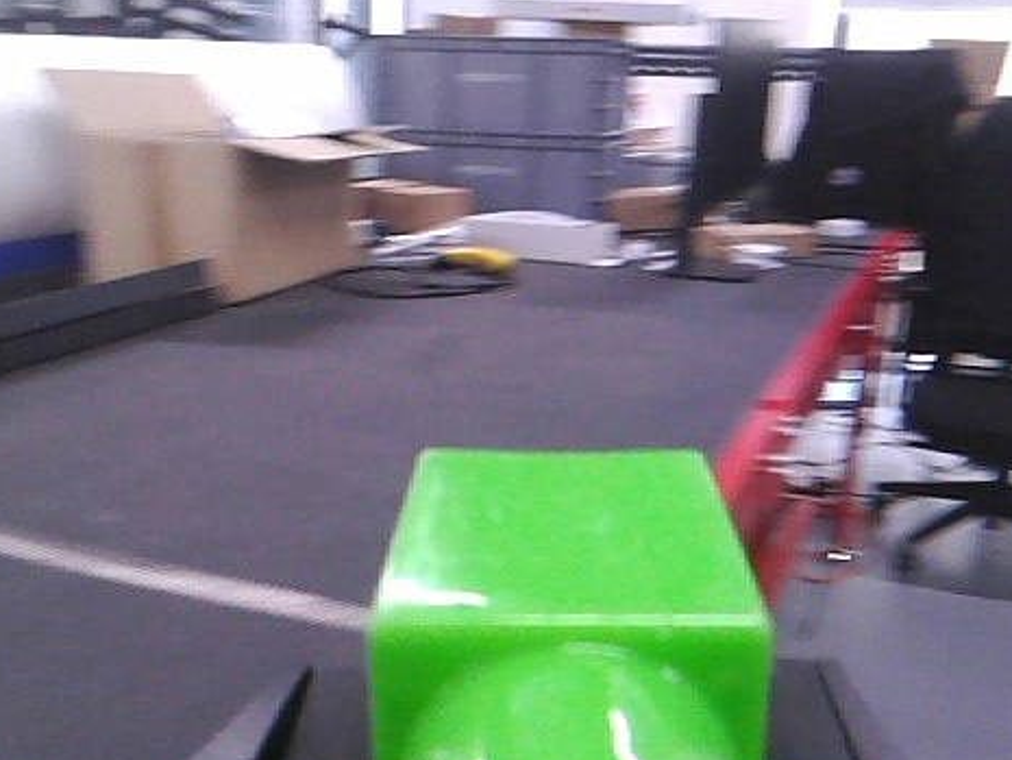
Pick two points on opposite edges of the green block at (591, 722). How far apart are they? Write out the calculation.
True span ≈ 3.3 cm
Endpoints: (371, 722), (767, 722)
Span in the image = 767 - 371 = 396 px
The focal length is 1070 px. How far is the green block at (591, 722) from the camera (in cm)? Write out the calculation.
Distance from the camera = focal length * true span / span in the image = 1070 * 3.3 / 396 = 8.9 cm
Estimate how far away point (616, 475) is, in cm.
11.6
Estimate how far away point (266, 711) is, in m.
0.10
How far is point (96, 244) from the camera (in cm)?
155.3
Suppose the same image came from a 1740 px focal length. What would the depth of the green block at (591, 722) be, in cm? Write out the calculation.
Distance from the camera = focal length * true span / span in the image = 1740 * 3.3 / 396 = 14.5 cm
